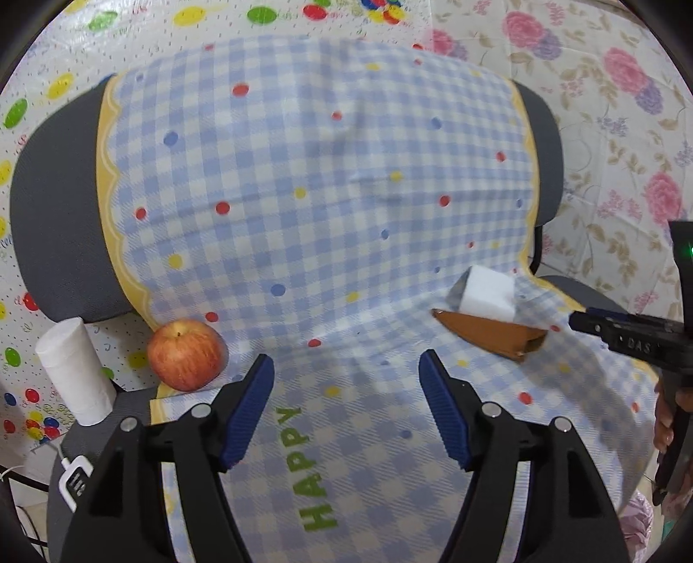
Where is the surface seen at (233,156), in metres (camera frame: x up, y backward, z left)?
(0.118, -0.197, 0.098)

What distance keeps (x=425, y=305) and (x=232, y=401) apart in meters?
0.295

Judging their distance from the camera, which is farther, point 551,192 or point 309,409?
point 551,192

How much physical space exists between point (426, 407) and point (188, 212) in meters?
0.271

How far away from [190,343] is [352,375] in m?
0.158

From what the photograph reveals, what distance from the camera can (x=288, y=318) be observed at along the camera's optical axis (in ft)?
0.957

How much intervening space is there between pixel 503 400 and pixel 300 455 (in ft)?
0.586

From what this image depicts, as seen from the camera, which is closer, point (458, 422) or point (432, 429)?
point (458, 422)

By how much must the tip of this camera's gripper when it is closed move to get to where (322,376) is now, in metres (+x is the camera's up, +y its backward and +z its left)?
(-0.044, -0.110, 0.022)

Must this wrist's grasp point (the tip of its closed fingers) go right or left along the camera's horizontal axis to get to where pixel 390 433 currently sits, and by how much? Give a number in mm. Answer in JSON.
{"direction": "right", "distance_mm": 34}

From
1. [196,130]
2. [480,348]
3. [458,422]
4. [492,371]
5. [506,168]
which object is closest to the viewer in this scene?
[458,422]

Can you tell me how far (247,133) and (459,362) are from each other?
0.952 ft

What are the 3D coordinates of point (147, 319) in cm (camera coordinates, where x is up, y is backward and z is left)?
(-3.0, -23.8, 22.1)

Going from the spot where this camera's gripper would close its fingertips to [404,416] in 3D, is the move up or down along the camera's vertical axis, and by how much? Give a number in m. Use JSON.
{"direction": "down", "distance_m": 0.066}

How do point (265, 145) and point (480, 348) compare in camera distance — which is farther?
point (480, 348)

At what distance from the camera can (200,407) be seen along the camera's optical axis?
73mm

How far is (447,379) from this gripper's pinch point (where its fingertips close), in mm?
55

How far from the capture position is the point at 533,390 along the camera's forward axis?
0.200 meters

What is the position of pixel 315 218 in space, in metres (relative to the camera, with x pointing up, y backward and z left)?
(0.070, -0.247, 0.029)

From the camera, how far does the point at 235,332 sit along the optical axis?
0.938ft

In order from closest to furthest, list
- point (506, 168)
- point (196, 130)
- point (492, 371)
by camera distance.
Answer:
point (196, 130) → point (492, 371) → point (506, 168)

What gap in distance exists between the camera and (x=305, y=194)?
0.762 feet

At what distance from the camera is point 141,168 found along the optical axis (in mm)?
172

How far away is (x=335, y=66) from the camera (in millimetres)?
204

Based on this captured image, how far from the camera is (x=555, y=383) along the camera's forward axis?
0.204m

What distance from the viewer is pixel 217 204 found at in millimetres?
208

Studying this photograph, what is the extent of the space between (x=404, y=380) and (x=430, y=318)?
0.096m
